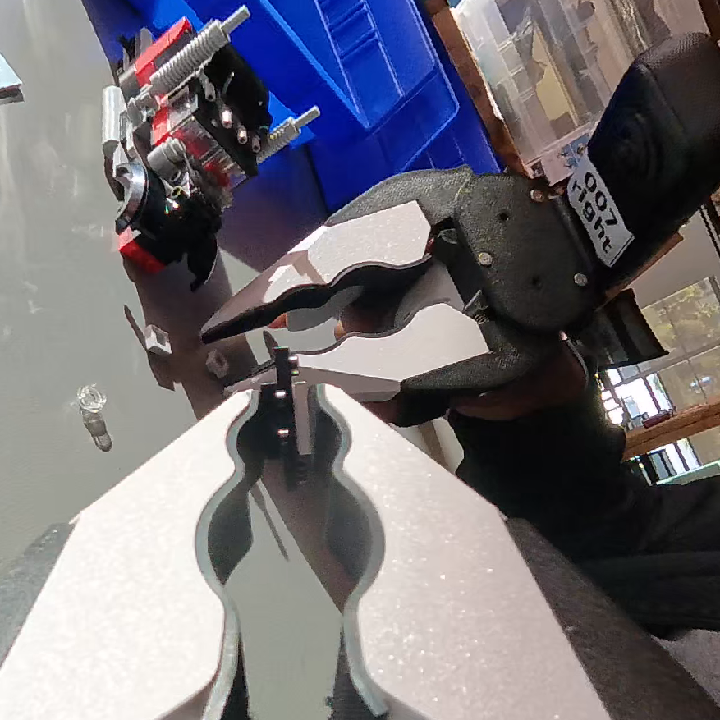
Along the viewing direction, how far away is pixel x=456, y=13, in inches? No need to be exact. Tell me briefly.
In camera coordinates, pixel x=456, y=13 has a depth of 68 in.
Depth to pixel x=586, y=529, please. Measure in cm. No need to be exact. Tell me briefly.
Pixel x=586, y=529 is at a depth of 40 cm.
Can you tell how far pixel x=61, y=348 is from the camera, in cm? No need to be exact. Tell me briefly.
From the viewpoint of this photo, pixel x=61, y=348 is 18 cm away.
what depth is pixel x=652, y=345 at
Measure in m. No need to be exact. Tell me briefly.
The distance from the camera to pixel x=652, y=345 is 2.28 m.
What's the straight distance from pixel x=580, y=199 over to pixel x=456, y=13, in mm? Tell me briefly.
Pixel x=456, y=13 lies at a distance from pixel x=580, y=199 of about 1601 mm.
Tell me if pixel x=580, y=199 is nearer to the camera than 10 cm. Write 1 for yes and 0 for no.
0
